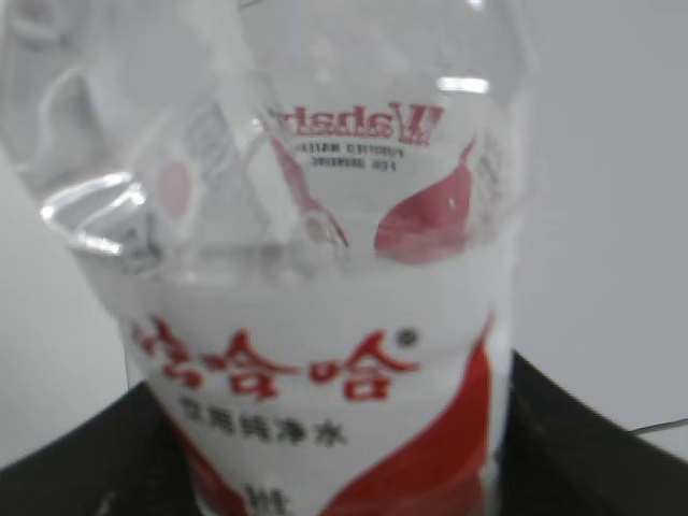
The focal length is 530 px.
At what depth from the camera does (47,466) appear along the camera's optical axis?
0.218 feet

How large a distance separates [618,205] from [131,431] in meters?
0.303

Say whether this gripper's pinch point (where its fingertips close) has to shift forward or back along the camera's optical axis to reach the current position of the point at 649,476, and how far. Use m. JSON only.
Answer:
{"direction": "back", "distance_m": 0.060}

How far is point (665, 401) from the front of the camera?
0.303 m

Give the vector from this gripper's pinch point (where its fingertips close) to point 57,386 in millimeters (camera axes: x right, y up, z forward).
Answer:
(-172, -63, 199)

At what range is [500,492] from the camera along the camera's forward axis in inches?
3.32

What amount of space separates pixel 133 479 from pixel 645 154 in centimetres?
32.2

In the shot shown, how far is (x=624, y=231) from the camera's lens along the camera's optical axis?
30.8 cm

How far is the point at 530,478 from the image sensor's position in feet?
0.234

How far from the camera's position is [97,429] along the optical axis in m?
0.077

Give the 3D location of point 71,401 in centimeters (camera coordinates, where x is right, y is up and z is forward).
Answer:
(-16.6, -9.8, 32.2)

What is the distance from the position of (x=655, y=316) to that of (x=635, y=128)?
0.357ft

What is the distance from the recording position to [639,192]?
30.8cm

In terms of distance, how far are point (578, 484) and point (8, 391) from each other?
1.119 feet

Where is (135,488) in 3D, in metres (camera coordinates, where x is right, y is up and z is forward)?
(-0.025, -0.030, 0.064)

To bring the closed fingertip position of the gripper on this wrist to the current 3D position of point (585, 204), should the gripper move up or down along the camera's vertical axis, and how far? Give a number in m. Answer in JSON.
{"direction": "up", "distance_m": 0.045}

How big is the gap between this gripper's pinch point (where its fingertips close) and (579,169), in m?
0.239

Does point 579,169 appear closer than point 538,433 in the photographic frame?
No

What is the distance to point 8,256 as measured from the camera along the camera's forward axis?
1.025ft

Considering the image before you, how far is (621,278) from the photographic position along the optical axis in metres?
0.308

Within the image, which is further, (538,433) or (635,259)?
(635,259)

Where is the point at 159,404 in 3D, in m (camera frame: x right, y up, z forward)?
(-0.029, -0.026, 0.082)

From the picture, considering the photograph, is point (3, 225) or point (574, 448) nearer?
point (574, 448)

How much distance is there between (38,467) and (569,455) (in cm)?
6.7

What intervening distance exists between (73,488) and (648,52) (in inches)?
13.48
